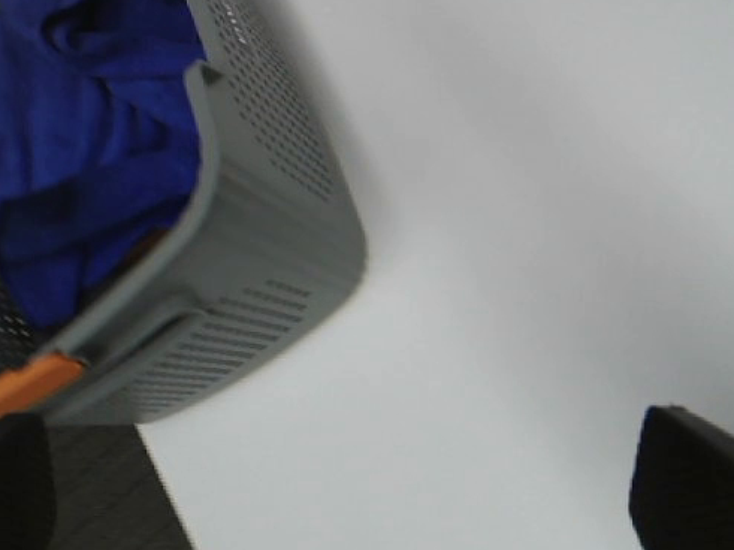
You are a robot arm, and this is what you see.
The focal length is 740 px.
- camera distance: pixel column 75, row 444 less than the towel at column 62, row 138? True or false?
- false
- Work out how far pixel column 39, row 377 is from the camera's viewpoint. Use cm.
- 33.8 centimeters
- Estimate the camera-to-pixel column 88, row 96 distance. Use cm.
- 52.0 centimeters
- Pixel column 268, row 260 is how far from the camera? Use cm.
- 38.0 centimeters
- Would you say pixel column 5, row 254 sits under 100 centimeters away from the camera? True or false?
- true
